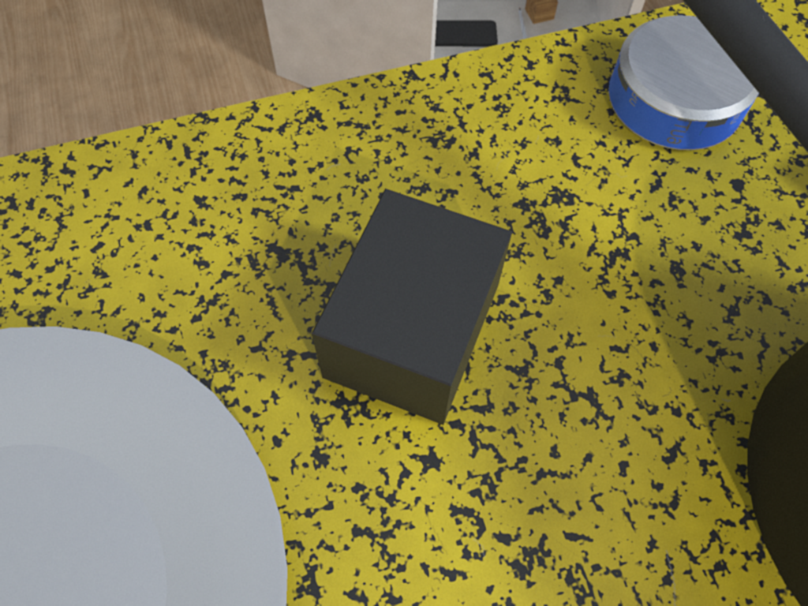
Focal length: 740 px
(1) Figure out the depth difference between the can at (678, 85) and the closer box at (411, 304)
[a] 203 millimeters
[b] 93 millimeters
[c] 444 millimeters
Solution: [b]
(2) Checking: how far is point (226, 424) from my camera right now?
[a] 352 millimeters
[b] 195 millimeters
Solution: [a]
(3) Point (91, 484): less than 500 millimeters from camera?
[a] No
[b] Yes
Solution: [b]
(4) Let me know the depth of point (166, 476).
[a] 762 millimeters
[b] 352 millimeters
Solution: [b]
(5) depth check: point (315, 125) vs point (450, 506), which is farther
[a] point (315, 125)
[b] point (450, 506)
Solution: [a]
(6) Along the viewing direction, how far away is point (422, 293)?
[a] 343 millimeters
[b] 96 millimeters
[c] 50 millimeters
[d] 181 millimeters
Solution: [a]
